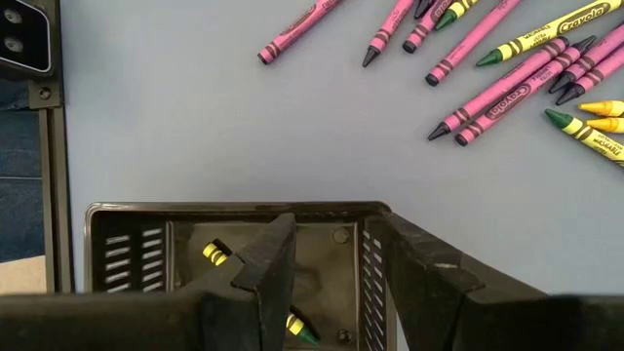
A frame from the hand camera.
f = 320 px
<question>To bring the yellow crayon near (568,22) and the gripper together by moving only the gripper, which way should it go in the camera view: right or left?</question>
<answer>Right.</answer>
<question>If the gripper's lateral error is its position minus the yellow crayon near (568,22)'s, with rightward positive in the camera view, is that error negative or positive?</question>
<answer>Negative.</answer>
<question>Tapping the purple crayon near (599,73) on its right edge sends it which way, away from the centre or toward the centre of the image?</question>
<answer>Toward the centre.</answer>
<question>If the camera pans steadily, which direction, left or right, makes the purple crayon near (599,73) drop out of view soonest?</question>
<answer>Left.</answer>
